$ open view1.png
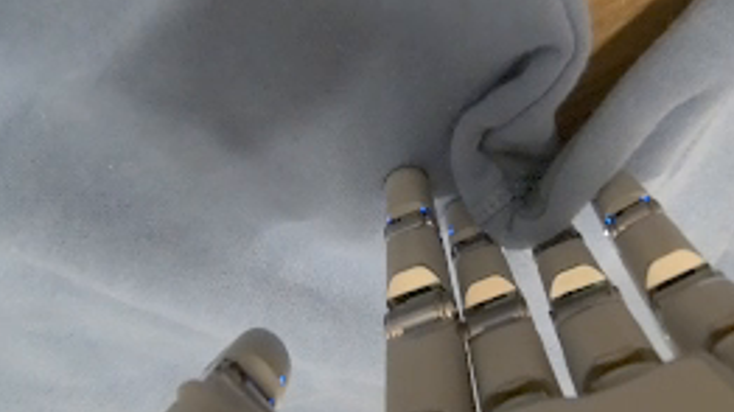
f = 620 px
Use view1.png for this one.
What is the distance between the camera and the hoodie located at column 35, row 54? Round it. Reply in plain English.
Around 5 inches.
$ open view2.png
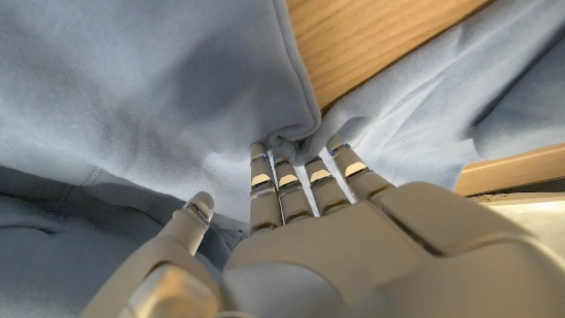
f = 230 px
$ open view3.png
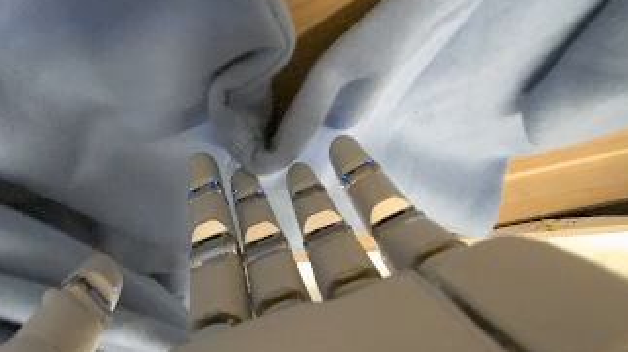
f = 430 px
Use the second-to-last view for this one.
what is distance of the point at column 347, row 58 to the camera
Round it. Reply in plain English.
I'd say 5 inches.
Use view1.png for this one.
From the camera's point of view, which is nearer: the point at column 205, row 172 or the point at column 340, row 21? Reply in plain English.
Going with the point at column 340, row 21.
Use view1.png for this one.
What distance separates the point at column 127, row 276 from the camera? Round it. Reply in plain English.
Roughly 7 inches.
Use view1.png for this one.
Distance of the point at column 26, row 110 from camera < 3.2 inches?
Nope
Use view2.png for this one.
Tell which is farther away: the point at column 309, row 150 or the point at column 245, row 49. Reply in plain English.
I think the point at column 309, row 150.
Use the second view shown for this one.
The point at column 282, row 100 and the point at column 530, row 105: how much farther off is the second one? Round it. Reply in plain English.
About 2 inches further away.
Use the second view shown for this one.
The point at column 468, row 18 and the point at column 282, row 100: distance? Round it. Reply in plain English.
They're about 4 inches apart.
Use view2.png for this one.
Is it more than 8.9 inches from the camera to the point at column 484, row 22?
Nope
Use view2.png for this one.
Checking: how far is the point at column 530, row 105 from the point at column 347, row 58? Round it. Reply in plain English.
Roughly 6 inches.
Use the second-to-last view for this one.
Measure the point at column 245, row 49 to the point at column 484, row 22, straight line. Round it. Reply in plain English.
I'd say 5 inches.
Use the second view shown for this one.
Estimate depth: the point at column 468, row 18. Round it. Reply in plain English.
Depth: 5 inches.
